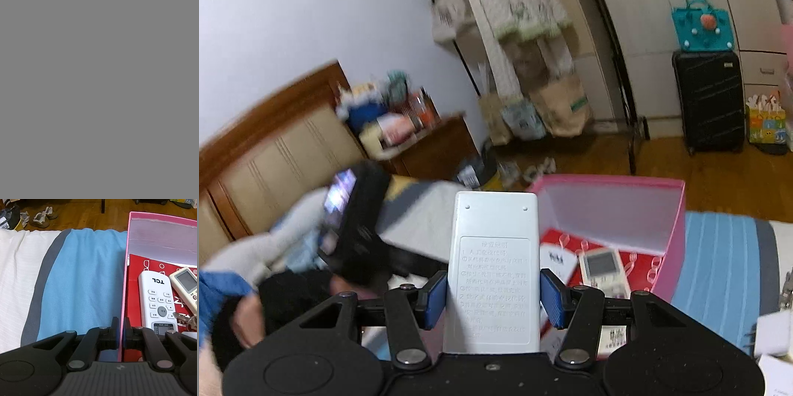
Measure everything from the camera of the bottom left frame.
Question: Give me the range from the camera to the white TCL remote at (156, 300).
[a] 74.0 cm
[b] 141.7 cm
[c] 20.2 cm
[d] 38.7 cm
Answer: [c] 20.2 cm

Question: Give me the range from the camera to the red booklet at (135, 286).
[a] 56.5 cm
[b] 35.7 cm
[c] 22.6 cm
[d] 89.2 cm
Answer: [c] 22.6 cm

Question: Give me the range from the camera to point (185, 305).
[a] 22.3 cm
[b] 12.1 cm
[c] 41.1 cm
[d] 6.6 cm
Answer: [a] 22.3 cm

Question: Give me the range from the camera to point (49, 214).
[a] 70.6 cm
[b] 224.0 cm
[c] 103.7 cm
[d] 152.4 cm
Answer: [c] 103.7 cm

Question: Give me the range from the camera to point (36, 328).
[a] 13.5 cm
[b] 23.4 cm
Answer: [b] 23.4 cm

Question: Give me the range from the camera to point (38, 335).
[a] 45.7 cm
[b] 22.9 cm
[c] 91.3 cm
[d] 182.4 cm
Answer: [b] 22.9 cm

